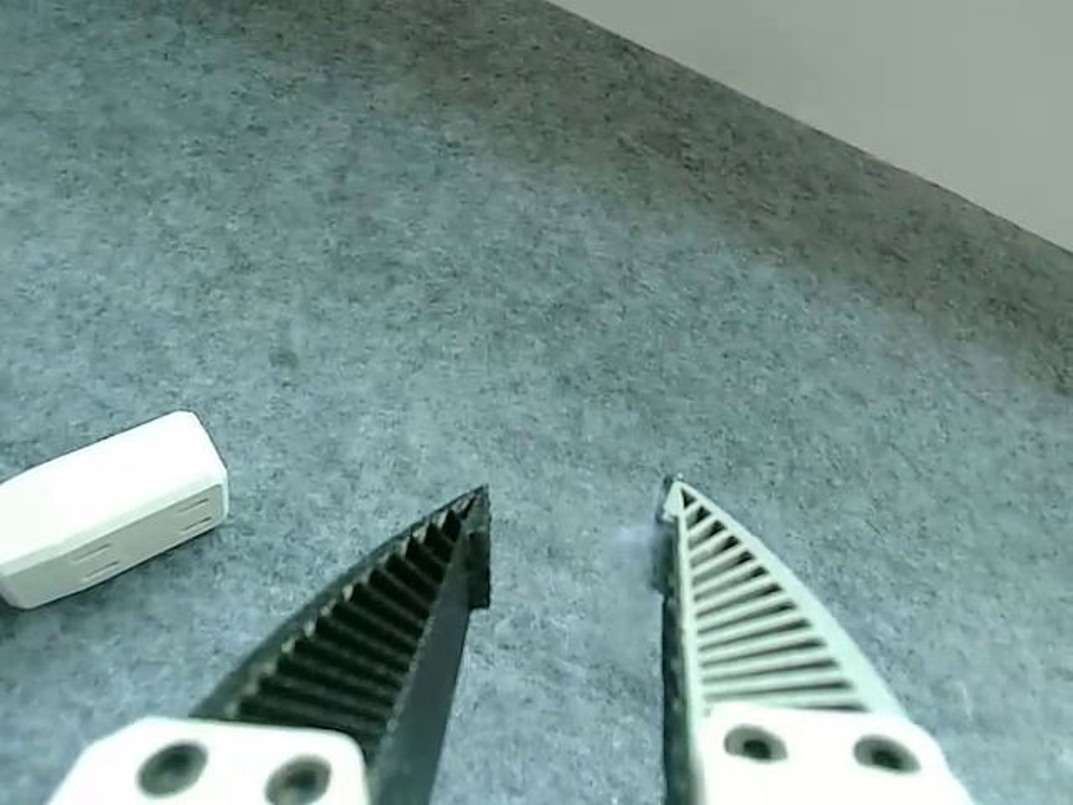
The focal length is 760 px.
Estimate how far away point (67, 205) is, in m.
0.220
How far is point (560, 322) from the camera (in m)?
0.258
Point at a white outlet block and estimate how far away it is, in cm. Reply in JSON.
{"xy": [109, 505], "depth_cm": 15.8}
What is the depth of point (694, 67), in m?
0.365
